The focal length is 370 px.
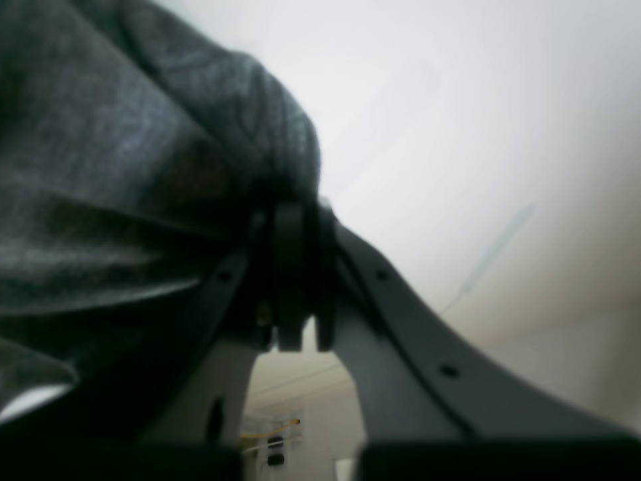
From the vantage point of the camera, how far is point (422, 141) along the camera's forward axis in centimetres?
60.4

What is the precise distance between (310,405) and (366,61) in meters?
1.573

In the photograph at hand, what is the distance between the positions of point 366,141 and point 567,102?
33.6cm

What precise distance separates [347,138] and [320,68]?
11.7 centimetres

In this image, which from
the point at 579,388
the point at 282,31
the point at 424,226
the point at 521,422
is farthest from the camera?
the point at 579,388

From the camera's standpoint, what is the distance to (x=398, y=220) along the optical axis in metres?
0.743

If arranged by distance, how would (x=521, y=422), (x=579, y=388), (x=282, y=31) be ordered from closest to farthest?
(x=521, y=422)
(x=282, y=31)
(x=579, y=388)

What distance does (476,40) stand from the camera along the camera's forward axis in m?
0.504

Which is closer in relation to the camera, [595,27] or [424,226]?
[595,27]

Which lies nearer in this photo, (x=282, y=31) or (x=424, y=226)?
(x=282, y=31)

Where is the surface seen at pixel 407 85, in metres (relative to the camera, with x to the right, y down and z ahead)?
(0.123, -0.221, 0.527)

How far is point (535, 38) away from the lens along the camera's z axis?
1.701ft

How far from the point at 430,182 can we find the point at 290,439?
144.3 cm

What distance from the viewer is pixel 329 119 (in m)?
0.539

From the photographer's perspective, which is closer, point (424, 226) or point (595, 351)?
point (424, 226)

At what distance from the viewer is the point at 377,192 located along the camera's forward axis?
671 mm

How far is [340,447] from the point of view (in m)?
1.552

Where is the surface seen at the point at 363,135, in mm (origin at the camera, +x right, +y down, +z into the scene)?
(66, -163, 573)

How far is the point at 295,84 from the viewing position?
1.620 feet

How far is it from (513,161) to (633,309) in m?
1.215

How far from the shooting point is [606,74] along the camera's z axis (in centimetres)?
58.7

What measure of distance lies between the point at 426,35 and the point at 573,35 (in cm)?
22.1

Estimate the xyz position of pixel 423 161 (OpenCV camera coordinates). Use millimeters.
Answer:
(175, -136, 637)
